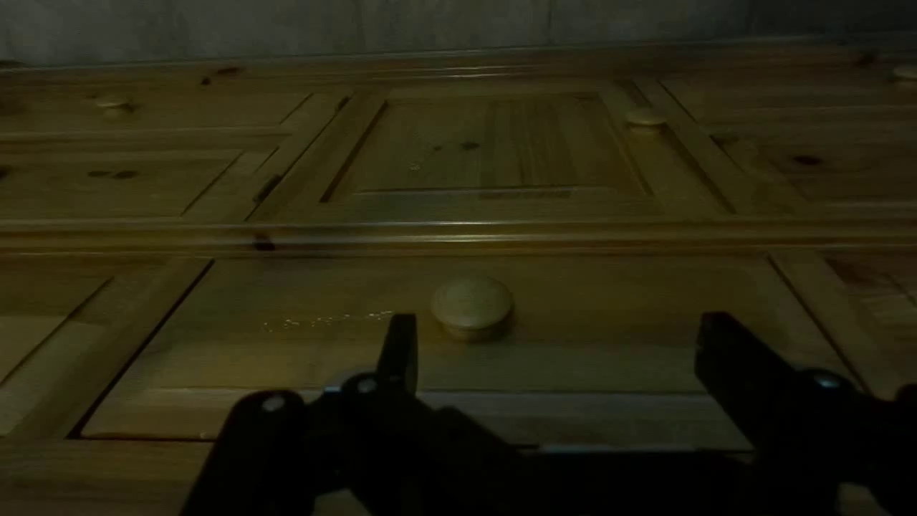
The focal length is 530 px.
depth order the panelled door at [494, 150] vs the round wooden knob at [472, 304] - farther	The panelled door.
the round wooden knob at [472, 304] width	4.6cm.
